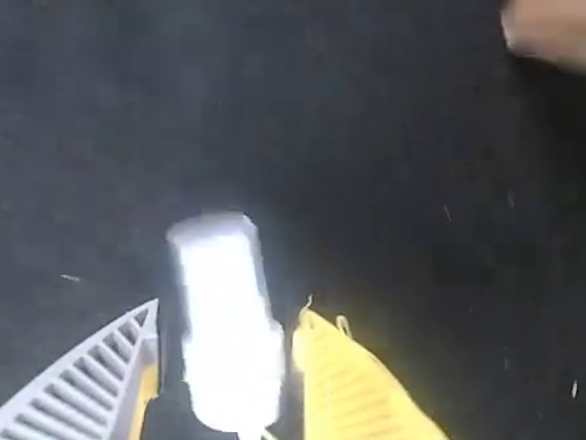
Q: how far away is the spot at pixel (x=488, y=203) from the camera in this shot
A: around 6.1 inches
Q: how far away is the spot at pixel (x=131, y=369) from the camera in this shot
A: around 4.2 inches
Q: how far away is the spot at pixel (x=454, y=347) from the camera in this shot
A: around 6.4 inches
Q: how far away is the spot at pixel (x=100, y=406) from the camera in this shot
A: around 3.8 inches
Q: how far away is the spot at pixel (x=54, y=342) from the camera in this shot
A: around 5.9 inches
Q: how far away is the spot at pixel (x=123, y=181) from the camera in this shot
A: around 5.5 inches
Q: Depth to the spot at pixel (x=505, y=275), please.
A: around 6.3 inches
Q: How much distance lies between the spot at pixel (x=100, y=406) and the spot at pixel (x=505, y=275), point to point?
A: around 4.2 inches
